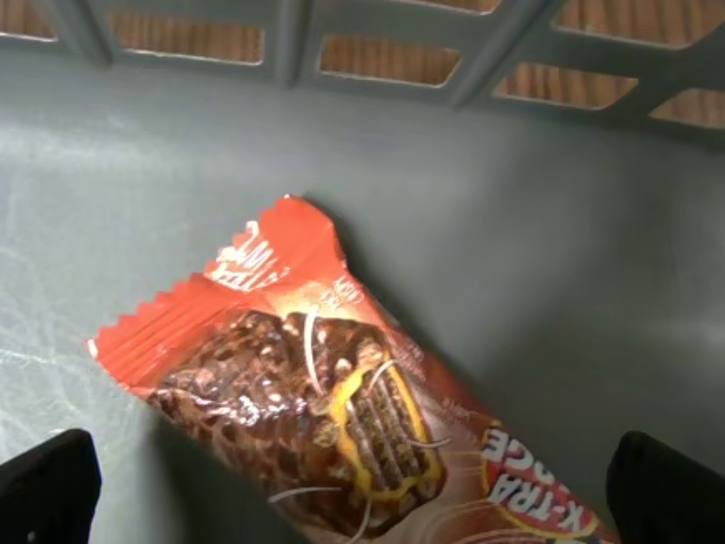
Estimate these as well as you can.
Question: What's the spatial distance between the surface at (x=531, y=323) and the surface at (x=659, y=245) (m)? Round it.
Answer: Around 0.04 meters.

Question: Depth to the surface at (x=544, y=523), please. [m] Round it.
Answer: Around 0.11 meters.

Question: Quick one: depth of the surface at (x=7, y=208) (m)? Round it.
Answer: Around 0.11 meters.

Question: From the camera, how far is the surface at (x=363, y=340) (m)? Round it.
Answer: Around 0.10 meters.

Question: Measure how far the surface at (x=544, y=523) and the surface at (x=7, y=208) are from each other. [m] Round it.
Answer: Around 0.12 meters.

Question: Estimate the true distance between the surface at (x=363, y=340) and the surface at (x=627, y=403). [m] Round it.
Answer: Around 0.07 meters.

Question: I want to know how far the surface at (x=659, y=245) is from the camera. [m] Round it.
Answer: Around 0.13 meters.

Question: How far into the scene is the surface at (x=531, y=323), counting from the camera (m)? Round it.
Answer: Around 0.13 meters.

